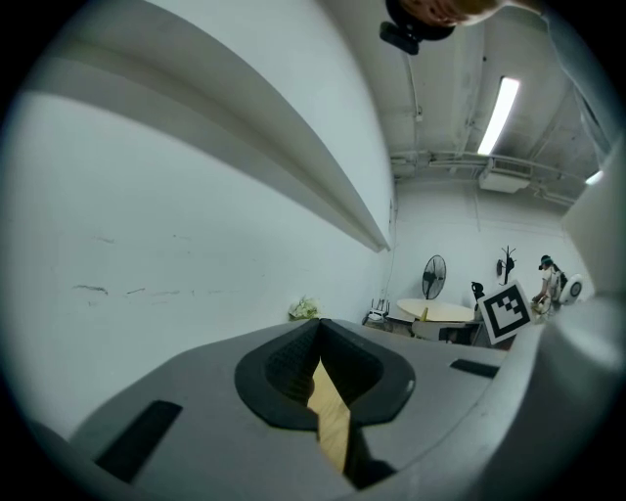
Question: Am I right that the spot at 301,290 is closer to the camera than the spot at 427,183, or not? Reply YES or NO.
Answer: YES.

Question: By how much does the camera's distance to the spot at 439,157 exceed its distance to the spot at 321,277 (millimeters)? A rough figure will do. Just the number.
Answer: 1001

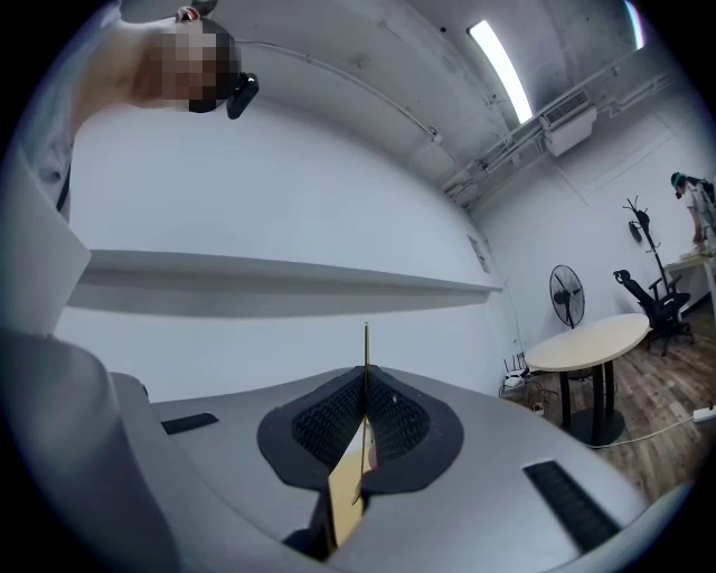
Question: Am I right that the spot at 313,225 is closer to the camera than the spot at 441,252, or not? Reply YES or NO.
Answer: YES.

Question: By how much does the camera's distance to the spot at 499,336 exceed its distance to the spot at 317,313 (millimeters)? A rough figure will do. Just the number.
Answer: 1183

